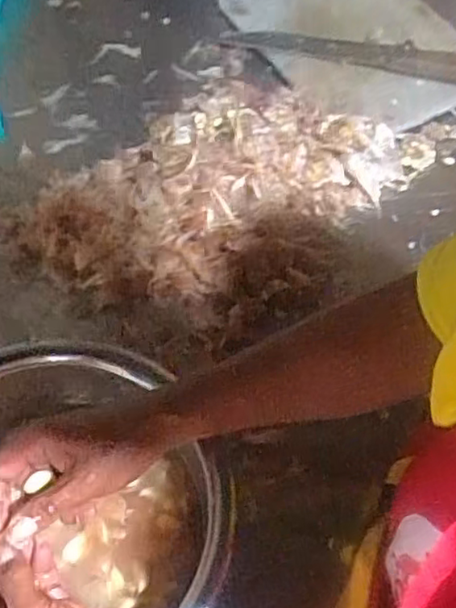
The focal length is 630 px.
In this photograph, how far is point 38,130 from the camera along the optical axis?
819 millimetres

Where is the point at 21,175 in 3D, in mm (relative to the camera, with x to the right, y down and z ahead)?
(-243, -148, 783)

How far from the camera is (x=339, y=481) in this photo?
0.571 meters

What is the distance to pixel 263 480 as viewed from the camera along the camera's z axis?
1.878ft

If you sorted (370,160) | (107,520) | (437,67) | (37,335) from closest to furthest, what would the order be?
(107,520) < (37,335) < (370,160) < (437,67)

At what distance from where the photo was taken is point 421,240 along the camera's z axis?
2.310ft

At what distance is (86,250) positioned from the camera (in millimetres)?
697

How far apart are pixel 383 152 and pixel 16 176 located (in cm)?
43.1

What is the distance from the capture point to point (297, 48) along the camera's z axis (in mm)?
870

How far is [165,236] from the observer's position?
679mm

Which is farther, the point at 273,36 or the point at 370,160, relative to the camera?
the point at 273,36

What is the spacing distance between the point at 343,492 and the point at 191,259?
0.928 feet

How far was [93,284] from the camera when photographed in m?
0.687

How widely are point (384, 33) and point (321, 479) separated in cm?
59.7

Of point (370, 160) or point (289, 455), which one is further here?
point (370, 160)

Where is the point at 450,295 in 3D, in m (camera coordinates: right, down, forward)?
(0.137, -0.004, 0.386)

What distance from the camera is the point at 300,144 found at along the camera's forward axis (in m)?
0.749

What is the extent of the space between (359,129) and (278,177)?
13.1 centimetres

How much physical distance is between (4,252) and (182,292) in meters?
0.216

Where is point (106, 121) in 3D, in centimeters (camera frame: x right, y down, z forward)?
(-15.0, -22.4, 83.4)

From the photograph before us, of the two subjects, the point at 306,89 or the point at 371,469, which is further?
the point at 306,89

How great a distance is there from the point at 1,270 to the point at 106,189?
0.147m

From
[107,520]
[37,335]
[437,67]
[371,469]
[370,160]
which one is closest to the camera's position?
[107,520]
